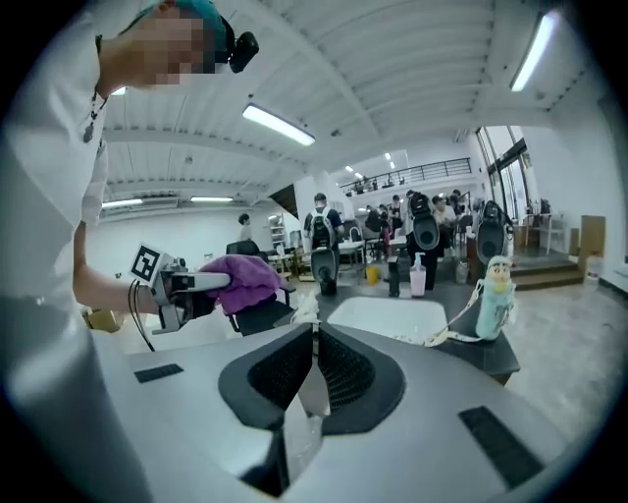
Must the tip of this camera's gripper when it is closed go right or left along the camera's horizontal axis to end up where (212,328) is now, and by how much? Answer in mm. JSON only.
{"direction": "left", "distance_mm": 1338}

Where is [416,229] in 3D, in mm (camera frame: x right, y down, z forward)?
(1306, -271, 1712)

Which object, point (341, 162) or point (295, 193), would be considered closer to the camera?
point (341, 162)

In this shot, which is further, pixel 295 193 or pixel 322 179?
pixel 295 193

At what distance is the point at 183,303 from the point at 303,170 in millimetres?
3768

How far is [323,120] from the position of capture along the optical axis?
1.899 meters

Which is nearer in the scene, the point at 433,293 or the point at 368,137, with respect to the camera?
the point at 433,293

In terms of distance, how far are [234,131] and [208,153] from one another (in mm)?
765

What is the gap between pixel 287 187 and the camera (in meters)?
4.086

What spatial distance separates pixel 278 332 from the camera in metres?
0.087

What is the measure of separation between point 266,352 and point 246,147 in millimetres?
3058

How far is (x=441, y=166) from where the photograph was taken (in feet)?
9.869

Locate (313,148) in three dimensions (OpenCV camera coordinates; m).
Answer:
(-0.058, -2.108, 2.739)

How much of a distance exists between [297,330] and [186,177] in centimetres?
410.8

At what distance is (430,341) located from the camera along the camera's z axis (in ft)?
1.045

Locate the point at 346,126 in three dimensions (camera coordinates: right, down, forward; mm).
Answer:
(524, -2124, 2083)

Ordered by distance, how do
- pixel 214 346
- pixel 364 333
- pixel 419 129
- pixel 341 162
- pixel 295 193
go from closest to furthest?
pixel 214 346 → pixel 364 333 → pixel 419 129 → pixel 341 162 → pixel 295 193

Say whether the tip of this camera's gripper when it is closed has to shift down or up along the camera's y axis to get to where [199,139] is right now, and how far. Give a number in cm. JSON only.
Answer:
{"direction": "up", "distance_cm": 167.6}

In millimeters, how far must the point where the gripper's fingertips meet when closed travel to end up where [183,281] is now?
237

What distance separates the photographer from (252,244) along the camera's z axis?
1.518m

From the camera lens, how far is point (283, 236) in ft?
15.463

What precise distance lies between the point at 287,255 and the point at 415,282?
11.081 feet

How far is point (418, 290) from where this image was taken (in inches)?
22.88

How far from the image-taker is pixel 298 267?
377.0cm

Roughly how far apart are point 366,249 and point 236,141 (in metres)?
3.380

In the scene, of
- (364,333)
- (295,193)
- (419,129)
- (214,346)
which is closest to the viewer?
(214,346)

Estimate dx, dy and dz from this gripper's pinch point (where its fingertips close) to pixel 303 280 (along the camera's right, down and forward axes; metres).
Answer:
(-0.294, 0.672, 3.385)
